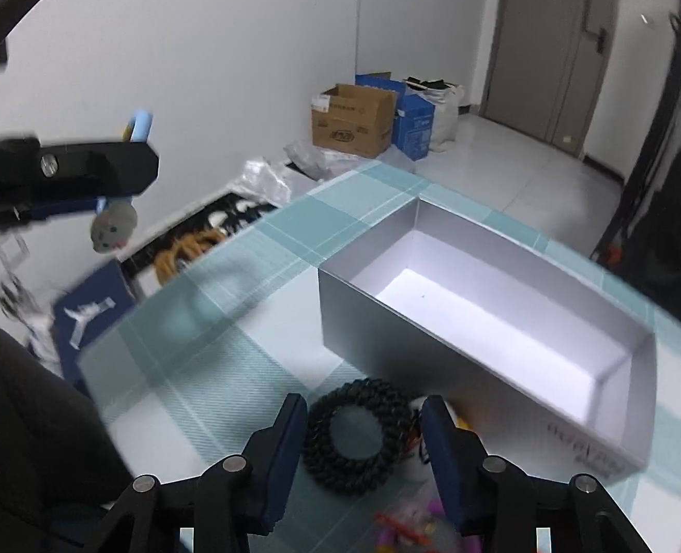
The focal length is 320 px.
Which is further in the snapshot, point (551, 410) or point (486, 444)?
point (486, 444)

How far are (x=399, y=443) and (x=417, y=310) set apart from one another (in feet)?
0.331

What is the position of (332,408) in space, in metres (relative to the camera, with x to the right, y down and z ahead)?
(-0.005, 0.067, 0.154)

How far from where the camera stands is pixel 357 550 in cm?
10.5

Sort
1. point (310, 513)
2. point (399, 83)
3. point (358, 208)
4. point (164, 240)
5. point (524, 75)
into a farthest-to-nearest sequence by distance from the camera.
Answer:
point (524, 75)
point (399, 83)
point (164, 240)
point (358, 208)
point (310, 513)

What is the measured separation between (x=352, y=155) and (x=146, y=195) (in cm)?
70.2

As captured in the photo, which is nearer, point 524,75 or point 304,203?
point 304,203

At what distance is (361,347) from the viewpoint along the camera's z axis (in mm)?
165

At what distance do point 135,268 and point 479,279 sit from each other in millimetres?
954

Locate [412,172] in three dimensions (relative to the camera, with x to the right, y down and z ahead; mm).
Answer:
(273, -416, 1188)

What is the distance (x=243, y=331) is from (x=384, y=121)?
1.029 meters

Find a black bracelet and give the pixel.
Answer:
(352, 447)

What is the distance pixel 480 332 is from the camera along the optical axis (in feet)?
0.643

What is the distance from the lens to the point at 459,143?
1.603 m

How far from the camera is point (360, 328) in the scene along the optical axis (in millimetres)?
156

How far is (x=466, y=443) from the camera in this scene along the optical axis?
2.96 inches

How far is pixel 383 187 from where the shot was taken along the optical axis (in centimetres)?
33.4

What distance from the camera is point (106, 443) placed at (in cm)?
13.6
